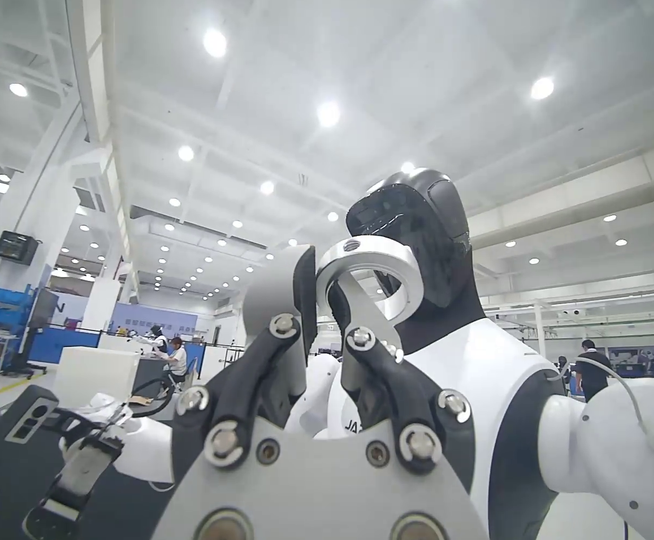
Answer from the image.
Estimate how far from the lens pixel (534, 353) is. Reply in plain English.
About 0.31 meters from the camera.
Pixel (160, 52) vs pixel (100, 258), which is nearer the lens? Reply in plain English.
That would be pixel (160, 52).
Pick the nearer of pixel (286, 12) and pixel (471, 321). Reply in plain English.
Should be pixel (471, 321).
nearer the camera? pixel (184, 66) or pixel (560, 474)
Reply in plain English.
Pixel (560, 474) is nearer.
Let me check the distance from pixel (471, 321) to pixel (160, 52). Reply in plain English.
That's roughly 5.38 meters.
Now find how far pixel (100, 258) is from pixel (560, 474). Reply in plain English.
Roughly 9.40 meters in a straight line.
